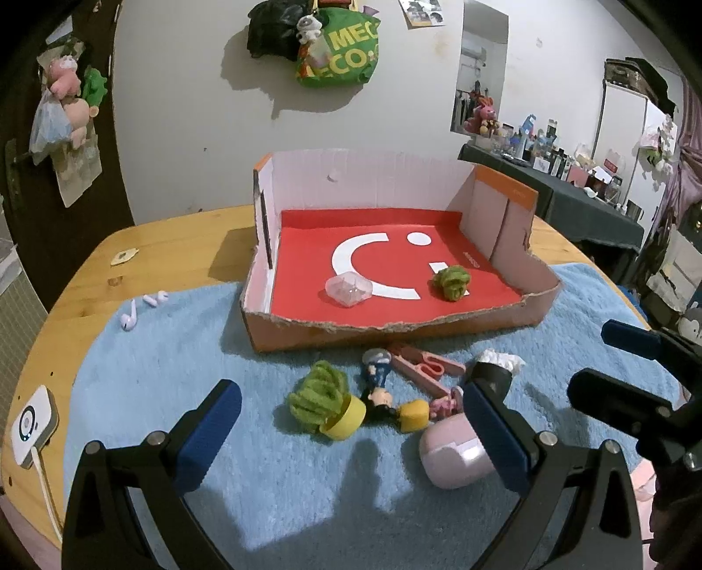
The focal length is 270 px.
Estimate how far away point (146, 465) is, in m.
0.048
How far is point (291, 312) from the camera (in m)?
0.225
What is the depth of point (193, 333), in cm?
20.7
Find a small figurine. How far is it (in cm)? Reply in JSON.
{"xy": [380, 386], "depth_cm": 17.1}
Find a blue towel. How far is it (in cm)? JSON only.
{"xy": [176, 373], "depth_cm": 17.6}
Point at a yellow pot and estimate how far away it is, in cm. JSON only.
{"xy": [345, 420], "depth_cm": 13.9}
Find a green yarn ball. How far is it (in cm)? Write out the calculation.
Location: (452, 283)
Edges: (443, 269), (464, 294)
Size in the image = √((464 − 443)² + (294 − 269)²) = 33 px
True size ≈ 3.1 cm
Depth = focal length × true size / size in the image = 270 × 3.1 / 33 = 25.4 cm
